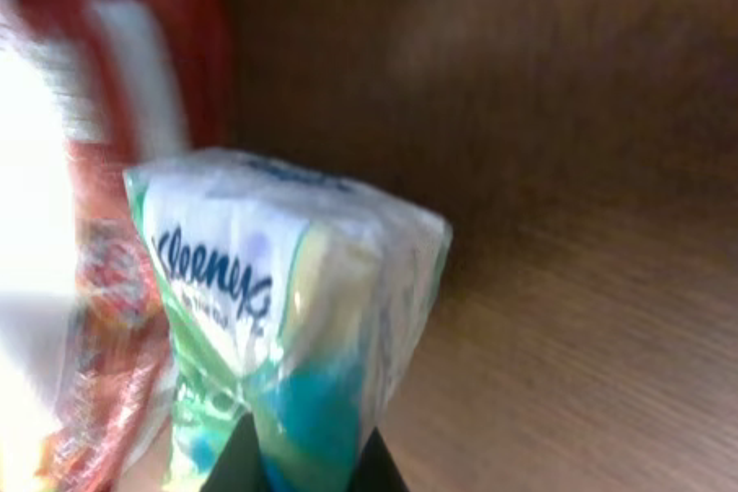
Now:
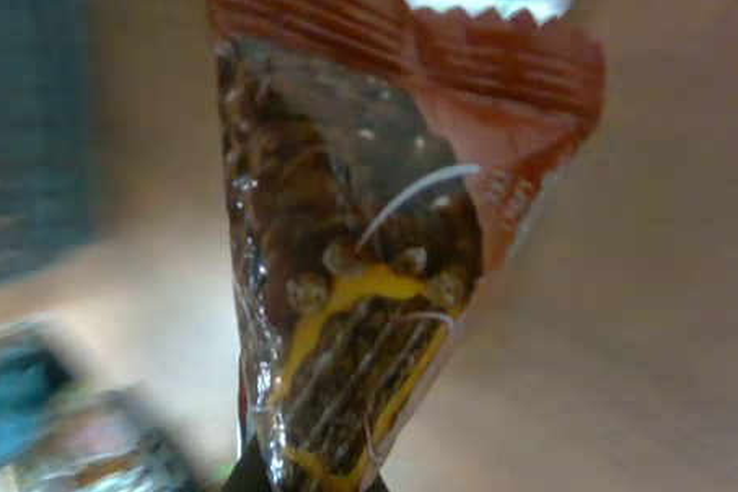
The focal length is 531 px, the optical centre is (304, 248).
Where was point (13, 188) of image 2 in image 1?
out of view
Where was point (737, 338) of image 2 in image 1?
[533, 394]
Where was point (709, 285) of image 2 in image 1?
[484, 296]
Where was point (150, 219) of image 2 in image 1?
out of view
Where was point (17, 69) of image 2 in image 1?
out of view
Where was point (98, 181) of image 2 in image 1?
out of view
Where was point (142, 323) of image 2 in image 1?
out of view
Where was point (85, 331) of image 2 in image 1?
out of view
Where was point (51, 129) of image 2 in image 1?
out of view
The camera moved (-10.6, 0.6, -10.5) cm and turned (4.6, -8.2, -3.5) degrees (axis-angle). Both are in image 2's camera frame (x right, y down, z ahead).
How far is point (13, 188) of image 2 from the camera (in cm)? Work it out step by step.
In image 1: out of view, so can't triangulate
Depth ≈ 55.4 cm
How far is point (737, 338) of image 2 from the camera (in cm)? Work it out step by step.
In image 1: (533, 394)
Lens distortion: small
Corrected for the turn = (533, 394) rotated by (-4.6, 8.2, 3.5) degrees = (626, 472)
Shift in y = 472 - 338 = 134 px
Pixels from centre = 472 - 248 = 224 px
Depth = (focal length · move down - pixels from centre · move ahead) / shift = (531 · 0.6 - 224 · (-10.5)) / 134 = (318.6 - (-2352)) / 134 = 2670.6 / 134 = 19.9 cm
